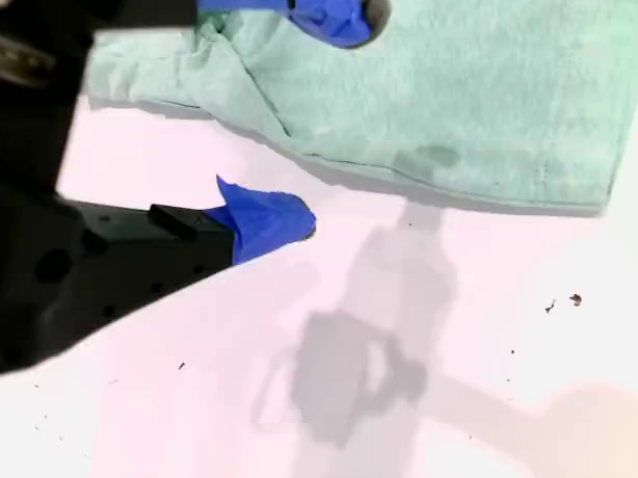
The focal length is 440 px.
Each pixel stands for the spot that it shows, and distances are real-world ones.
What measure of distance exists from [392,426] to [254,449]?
0.201 ft

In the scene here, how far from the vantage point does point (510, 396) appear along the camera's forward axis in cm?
13.0

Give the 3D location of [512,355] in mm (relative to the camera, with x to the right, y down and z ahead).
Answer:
(58, 38, 131)

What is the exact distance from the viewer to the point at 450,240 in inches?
5.89

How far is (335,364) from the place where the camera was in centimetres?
16.7

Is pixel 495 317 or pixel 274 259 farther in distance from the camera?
pixel 274 259

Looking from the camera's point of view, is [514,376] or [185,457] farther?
[185,457]

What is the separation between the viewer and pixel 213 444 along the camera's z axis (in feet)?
0.629

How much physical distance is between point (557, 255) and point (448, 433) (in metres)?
0.068

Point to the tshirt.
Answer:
(481, 106)

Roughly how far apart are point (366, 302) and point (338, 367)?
0.028 meters

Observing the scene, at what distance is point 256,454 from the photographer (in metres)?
0.179

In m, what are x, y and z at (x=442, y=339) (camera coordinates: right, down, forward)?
(0.040, 0.036, 0.145)

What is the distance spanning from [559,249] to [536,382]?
0.043 meters

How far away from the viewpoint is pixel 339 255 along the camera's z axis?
0.175m

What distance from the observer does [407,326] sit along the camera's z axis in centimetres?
15.3

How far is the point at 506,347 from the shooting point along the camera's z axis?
0.133 meters
